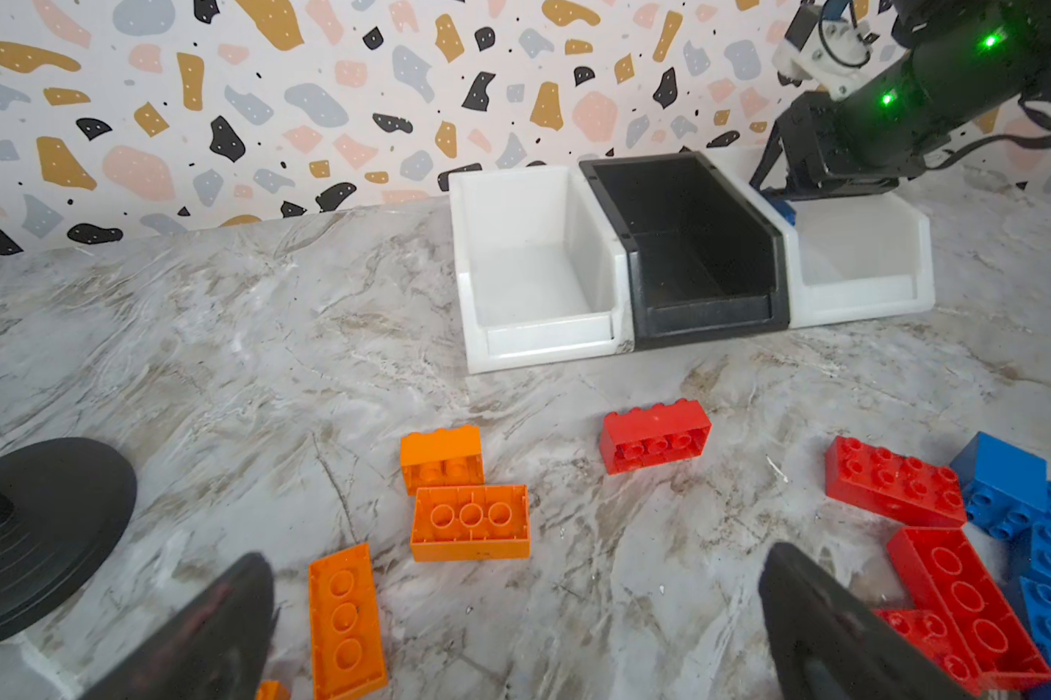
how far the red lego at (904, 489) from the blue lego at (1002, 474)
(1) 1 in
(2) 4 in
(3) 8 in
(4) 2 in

4

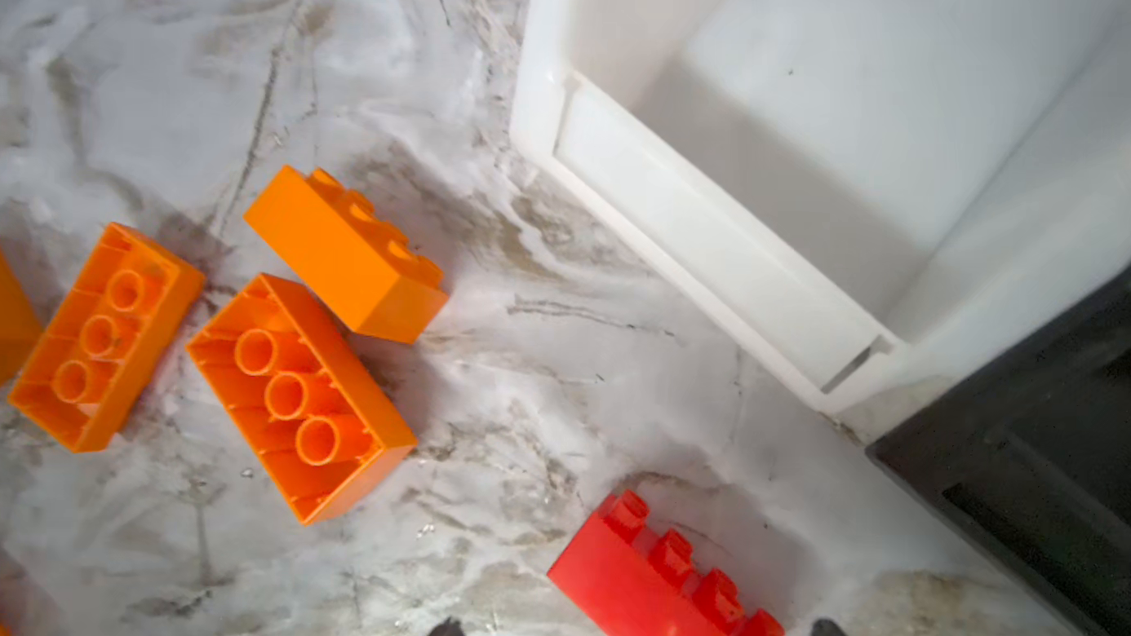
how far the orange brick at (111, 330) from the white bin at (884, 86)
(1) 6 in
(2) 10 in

2

